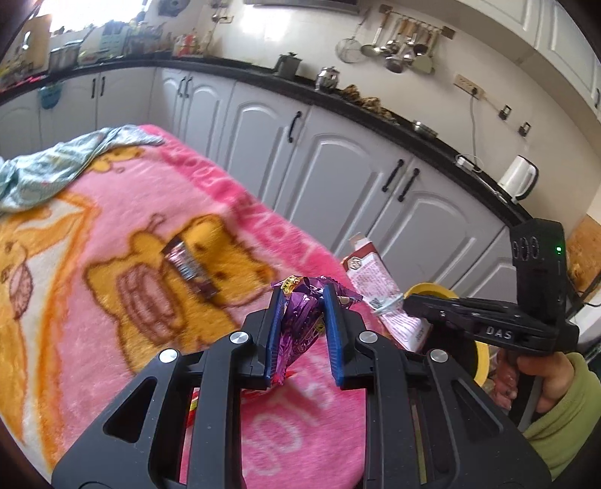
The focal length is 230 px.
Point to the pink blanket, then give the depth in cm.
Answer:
[112, 339], 14.8 cm

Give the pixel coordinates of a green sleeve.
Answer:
[557, 411]

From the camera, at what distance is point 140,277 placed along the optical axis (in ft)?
0.679

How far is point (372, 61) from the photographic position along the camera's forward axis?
0.938 m

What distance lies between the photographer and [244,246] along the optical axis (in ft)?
0.993

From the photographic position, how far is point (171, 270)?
231 millimetres

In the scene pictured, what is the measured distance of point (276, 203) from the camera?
39.20 inches

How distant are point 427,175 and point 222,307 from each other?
690mm

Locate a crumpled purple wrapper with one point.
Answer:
(301,319)

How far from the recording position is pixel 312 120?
74.3cm

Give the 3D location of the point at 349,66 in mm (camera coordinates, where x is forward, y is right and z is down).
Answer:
(1012, 276, -1002)

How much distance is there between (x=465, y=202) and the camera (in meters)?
0.597

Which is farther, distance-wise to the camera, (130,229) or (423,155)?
(423,155)

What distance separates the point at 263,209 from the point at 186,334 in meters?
0.242

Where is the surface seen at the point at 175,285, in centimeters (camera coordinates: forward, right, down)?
(22.1, -13.3, 4.5)

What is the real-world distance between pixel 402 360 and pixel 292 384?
0.160m

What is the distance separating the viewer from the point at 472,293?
0.699 m

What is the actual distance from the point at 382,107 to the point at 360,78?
0.215m

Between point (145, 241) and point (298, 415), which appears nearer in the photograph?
point (298, 415)

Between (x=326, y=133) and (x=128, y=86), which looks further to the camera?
(x=128, y=86)
